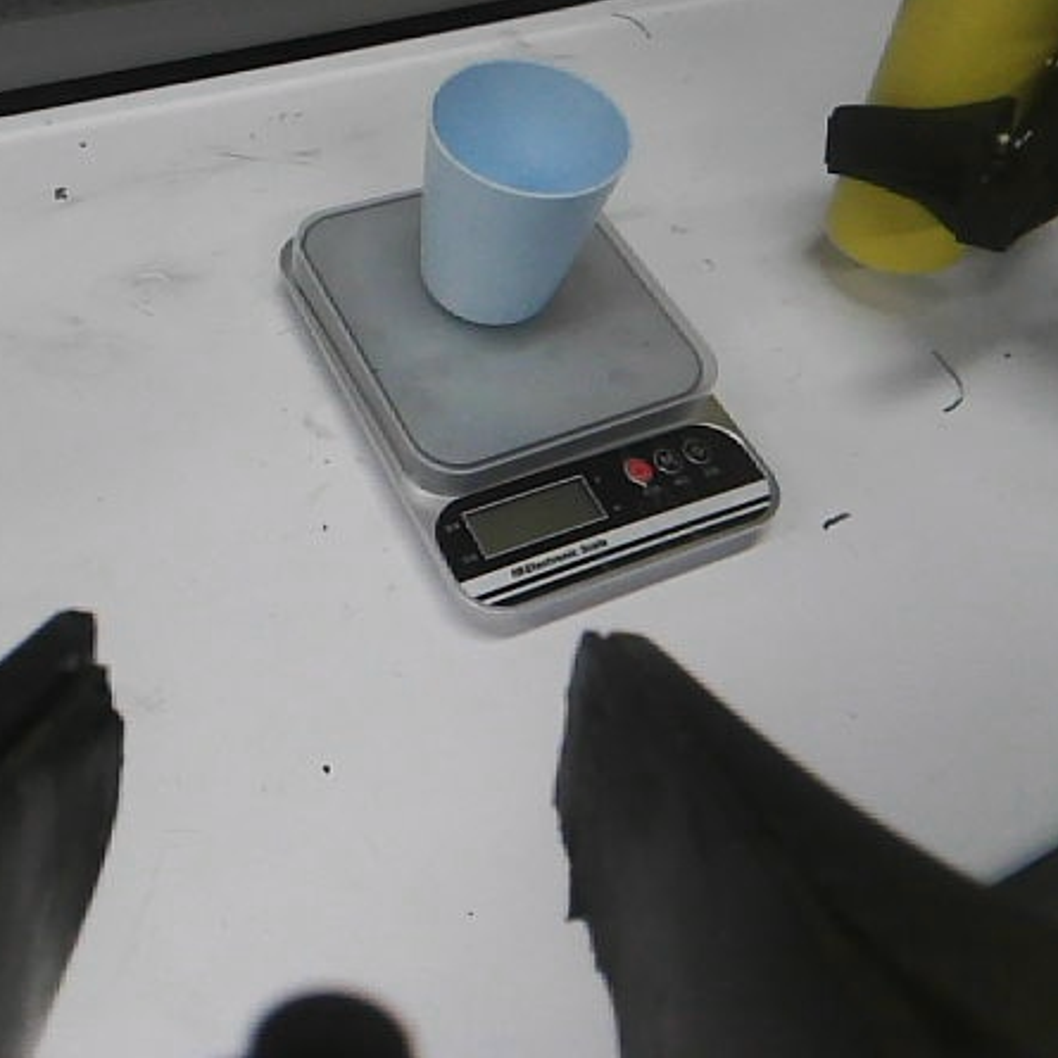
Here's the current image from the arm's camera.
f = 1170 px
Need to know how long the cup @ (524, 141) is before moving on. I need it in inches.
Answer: Tip to tip, the cup @ (524, 141) measures about 4in.
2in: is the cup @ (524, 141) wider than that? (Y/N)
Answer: Y
